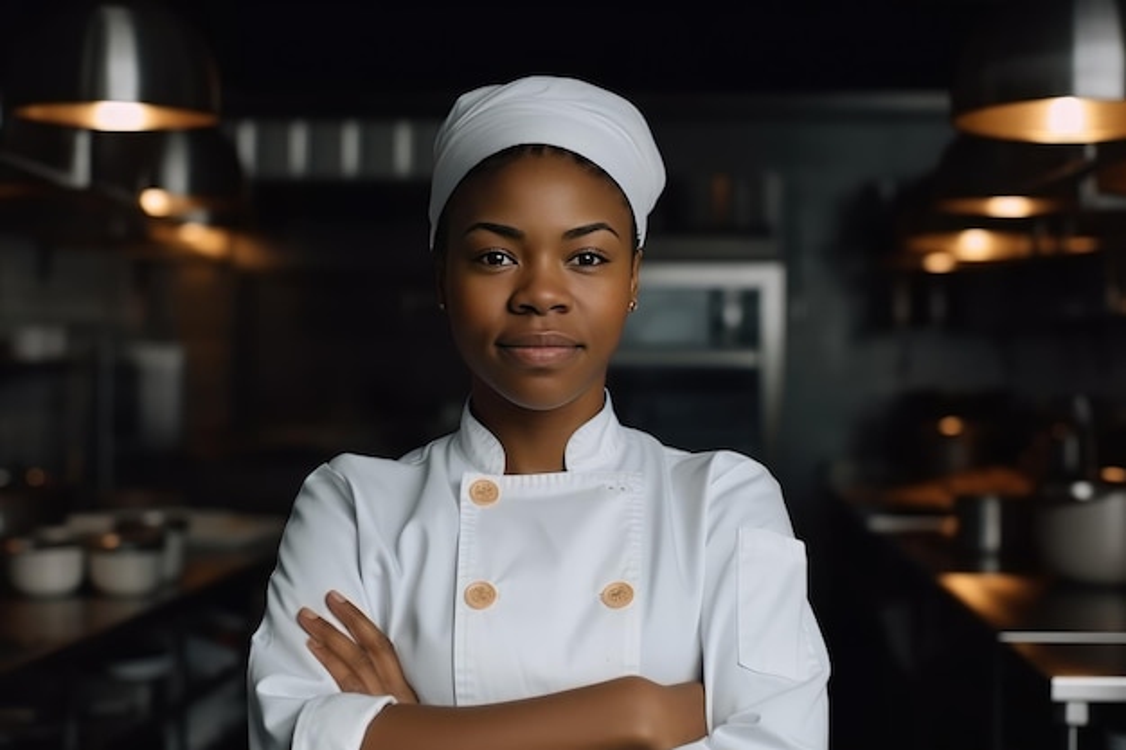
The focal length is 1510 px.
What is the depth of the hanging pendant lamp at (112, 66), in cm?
257.2
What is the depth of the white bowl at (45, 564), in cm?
281.6
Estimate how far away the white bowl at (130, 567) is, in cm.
285.9
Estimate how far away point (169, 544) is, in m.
3.074
